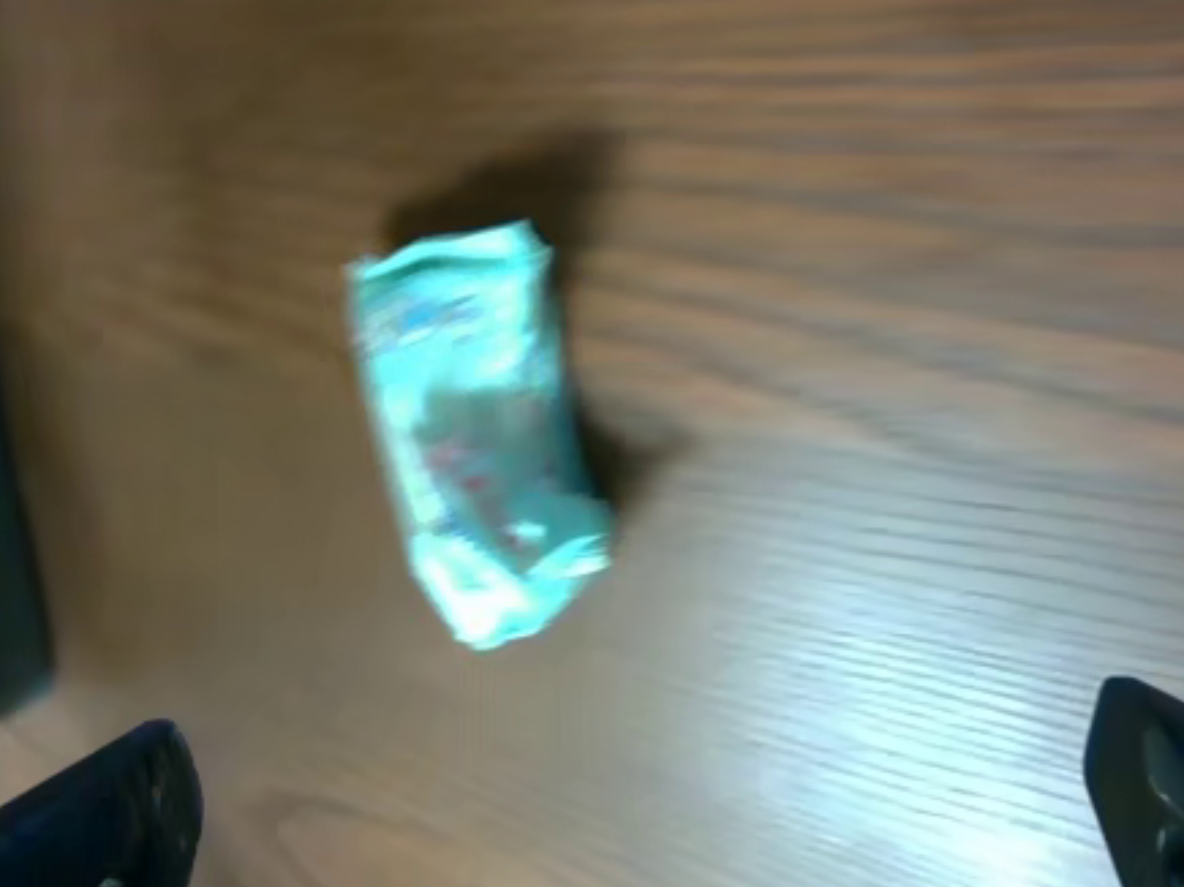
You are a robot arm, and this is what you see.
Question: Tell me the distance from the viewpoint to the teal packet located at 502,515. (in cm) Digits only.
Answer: 23.2

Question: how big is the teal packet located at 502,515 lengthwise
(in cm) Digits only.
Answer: 10.8

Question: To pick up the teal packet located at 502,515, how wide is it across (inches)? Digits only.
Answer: 2.1

